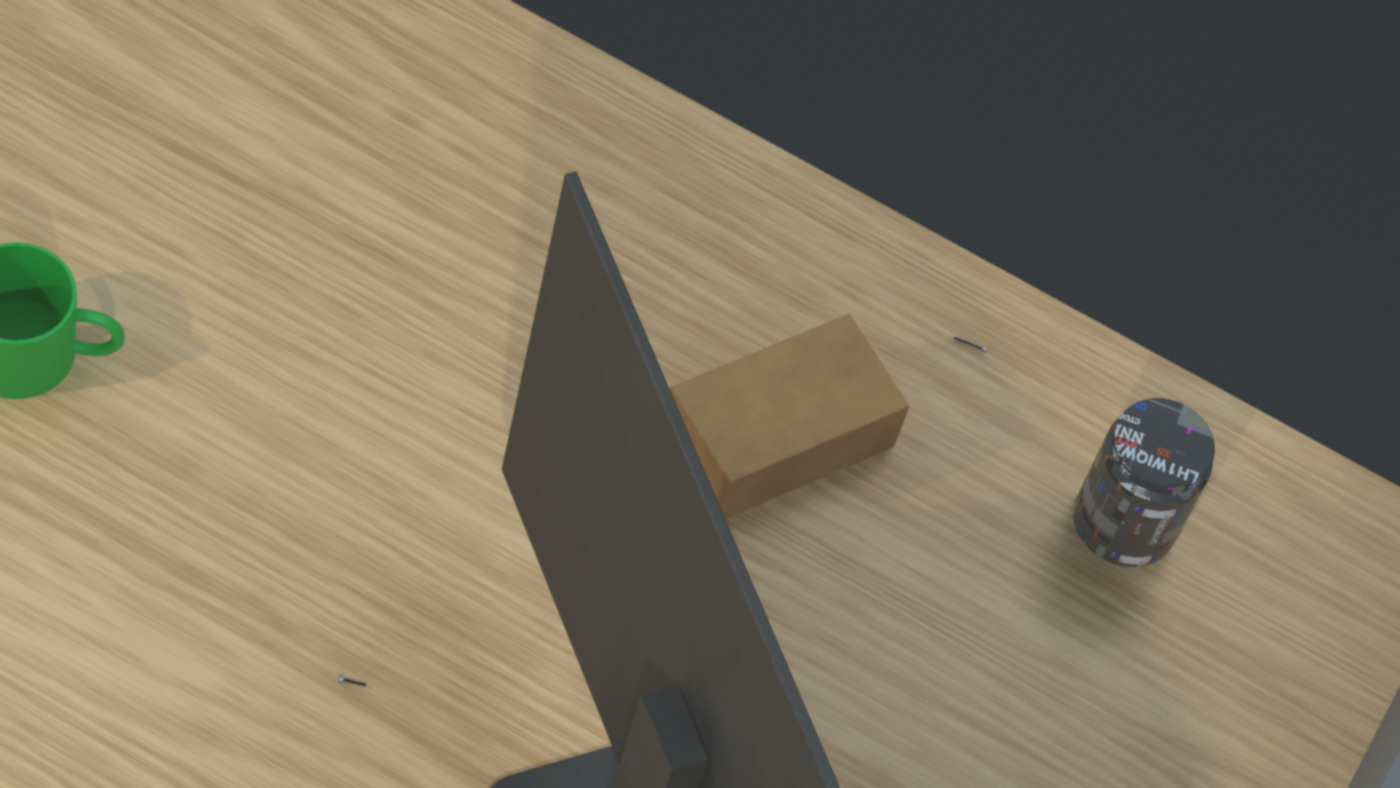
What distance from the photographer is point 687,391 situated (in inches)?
108.78

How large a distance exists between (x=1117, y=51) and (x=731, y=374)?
4.741 ft

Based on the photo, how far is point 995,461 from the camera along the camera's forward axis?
9.335 ft

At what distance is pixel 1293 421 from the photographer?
3.894m

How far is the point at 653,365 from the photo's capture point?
7.533 ft

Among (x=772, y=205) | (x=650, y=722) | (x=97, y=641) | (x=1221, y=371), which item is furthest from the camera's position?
(x=1221, y=371)

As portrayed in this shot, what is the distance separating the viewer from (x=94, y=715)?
2626 millimetres

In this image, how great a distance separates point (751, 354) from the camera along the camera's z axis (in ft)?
9.147

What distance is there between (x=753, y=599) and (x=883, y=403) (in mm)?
581

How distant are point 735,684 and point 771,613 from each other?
46.7 cm

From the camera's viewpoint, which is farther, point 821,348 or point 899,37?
point 899,37

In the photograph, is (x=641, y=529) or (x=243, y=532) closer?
(x=641, y=529)

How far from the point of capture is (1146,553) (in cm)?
279.2

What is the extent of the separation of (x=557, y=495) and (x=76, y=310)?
40.7 cm

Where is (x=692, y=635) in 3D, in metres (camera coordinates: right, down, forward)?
(-0.005, 0.150, 2.342)

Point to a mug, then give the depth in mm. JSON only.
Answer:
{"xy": [42, 322], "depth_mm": 2777}

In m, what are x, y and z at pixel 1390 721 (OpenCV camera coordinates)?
(0.494, 0.234, 2.689)

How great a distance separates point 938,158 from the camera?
399.7cm
